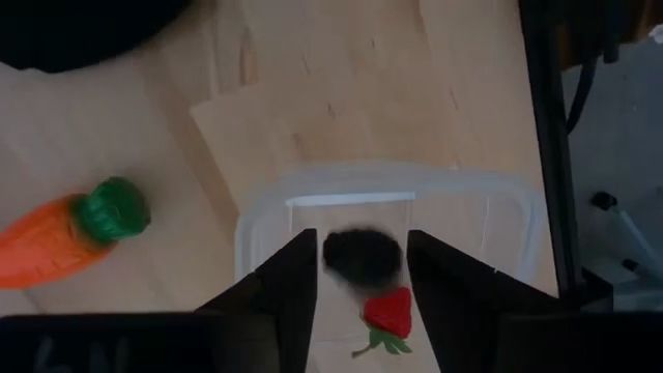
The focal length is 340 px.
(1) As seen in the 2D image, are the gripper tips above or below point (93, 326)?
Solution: In the 2D image, the gripper tips are above point (93, 326).
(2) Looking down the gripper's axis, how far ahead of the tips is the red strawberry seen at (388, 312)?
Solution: Around 9.6 cm forward.
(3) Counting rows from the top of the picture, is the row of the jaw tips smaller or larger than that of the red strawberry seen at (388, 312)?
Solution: The row number is smaller for the jaw tips.
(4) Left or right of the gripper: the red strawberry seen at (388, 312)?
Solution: Right, that's it.
